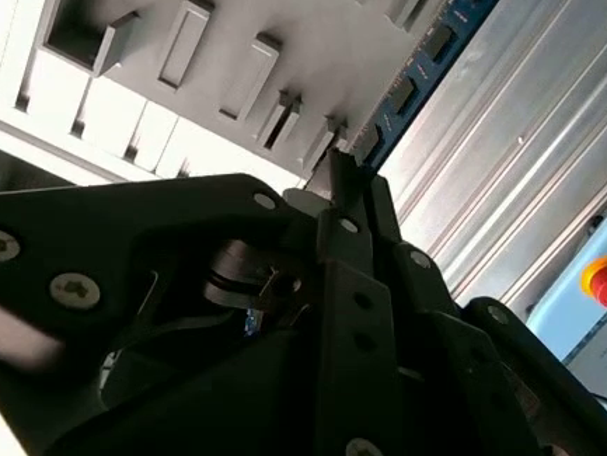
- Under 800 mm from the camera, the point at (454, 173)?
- Yep
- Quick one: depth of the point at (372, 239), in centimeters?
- 13.8 cm
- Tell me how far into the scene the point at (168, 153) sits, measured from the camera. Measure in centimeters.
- 39.9 cm
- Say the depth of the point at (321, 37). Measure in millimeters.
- 346 mm
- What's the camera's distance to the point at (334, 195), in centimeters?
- 14.4 cm
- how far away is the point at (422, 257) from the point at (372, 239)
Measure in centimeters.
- 1.3 cm
